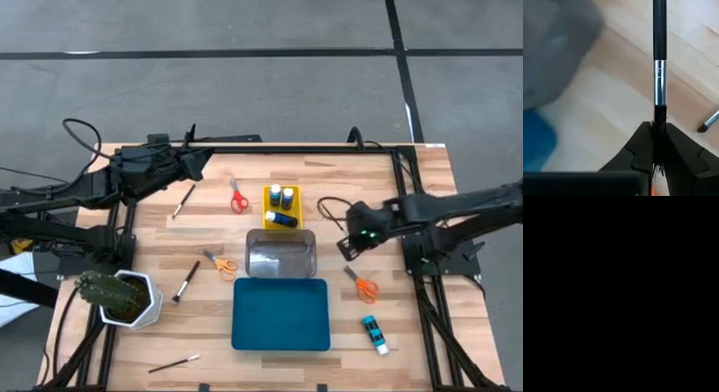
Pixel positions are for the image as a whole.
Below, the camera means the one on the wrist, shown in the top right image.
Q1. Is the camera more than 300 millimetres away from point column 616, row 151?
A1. No.

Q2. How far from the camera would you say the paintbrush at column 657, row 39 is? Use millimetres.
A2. 91 millimetres.

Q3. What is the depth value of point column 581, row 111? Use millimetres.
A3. 229 millimetres.

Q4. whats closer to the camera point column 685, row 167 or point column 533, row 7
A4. Point column 685, row 167.

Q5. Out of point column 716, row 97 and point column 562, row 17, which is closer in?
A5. Point column 716, row 97.

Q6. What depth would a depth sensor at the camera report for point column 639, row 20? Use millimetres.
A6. 200 millimetres.

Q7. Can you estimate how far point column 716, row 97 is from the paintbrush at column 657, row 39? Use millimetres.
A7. 121 millimetres.

